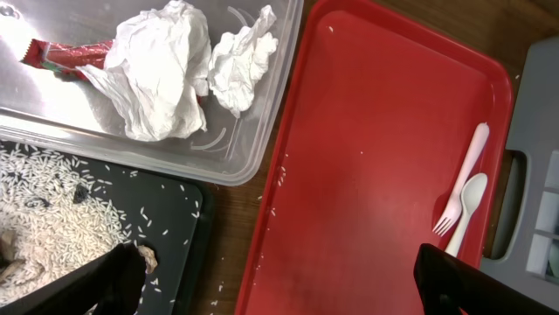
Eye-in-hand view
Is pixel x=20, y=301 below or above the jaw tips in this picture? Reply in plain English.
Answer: Pixel x=20, y=301 appears below the jaw tips in the picture.
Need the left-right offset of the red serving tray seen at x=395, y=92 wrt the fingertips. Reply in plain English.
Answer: The horizontal offset in the image from the tool tip to the red serving tray is 13.8 cm right.
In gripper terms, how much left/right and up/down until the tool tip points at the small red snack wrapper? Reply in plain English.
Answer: The planar move that aligns the end effector with the small red snack wrapper is 17.8 cm left and 4.6 cm up.
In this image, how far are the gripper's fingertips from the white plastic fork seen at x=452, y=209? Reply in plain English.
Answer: Distance from the fingertips to the white plastic fork: 33.6 cm.
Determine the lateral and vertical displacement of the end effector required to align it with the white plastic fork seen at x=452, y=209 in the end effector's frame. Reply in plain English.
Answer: In the gripper's own frame, pointing the fingers straight at the white plastic fork seen at x=452, y=209 calls for a shift of 21.6 cm right and 13.9 cm down.
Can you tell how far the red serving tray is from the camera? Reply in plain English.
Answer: The distance between the lens and the red serving tray is 33.8 cm.
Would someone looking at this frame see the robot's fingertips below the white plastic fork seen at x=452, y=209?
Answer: Yes.
